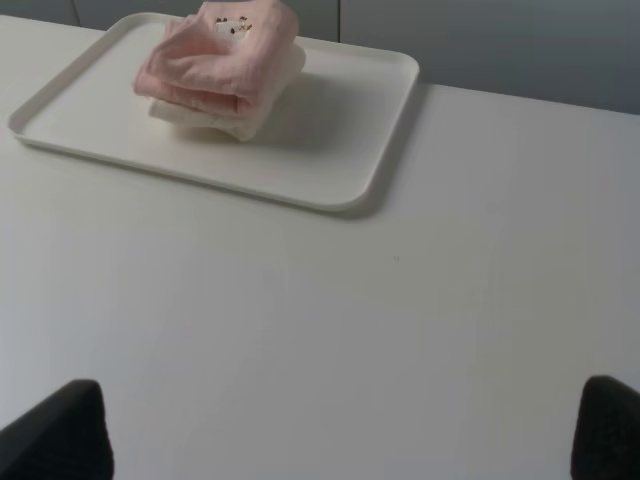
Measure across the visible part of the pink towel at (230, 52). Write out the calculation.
True size ≈ 11.0 cm
Edge pixels: (165, 35), (281, 66)
Size in the image = sqrt((281 - 165)^2 + (66 - 35)^2) = 120 px
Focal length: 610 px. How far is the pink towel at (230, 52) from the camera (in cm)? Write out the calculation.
Distance = focal length * true size / size in the image = 610 * 11.0 / 120 = 55.9 cm
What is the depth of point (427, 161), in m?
0.57
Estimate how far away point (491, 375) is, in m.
0.42
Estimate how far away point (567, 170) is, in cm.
55.8
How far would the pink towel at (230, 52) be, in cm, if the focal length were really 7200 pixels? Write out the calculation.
Distance = focal length * true size / size in the image = 7200 * 11.0 / 120 = 660.0 cm
